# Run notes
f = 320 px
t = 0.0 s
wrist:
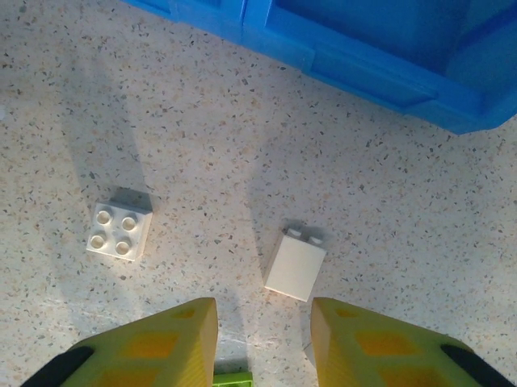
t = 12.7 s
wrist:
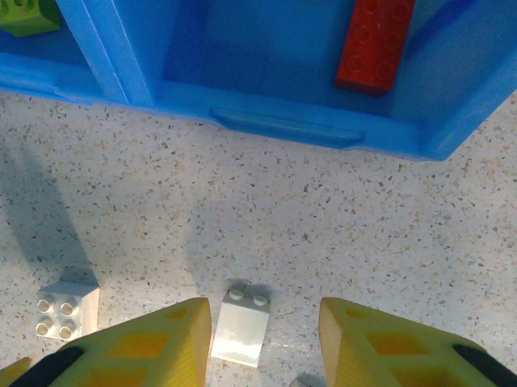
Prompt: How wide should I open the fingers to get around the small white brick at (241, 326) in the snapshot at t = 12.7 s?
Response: Roughly 3.1 centimeters

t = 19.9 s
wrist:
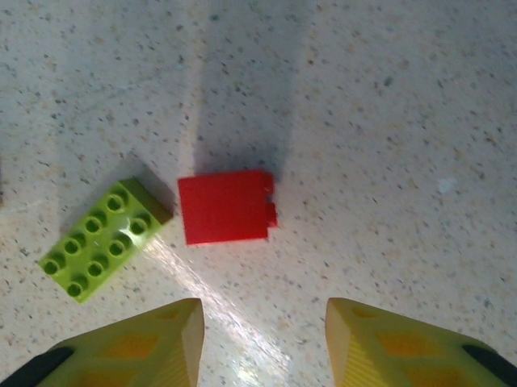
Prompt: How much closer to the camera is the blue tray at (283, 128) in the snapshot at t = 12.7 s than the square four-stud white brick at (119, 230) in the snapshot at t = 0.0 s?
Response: 4.1 centimeters

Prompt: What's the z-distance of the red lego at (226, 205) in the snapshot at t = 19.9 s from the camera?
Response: Roughly 14.2 centimeters

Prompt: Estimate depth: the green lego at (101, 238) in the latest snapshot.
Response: Roughly 15.8 centimeters

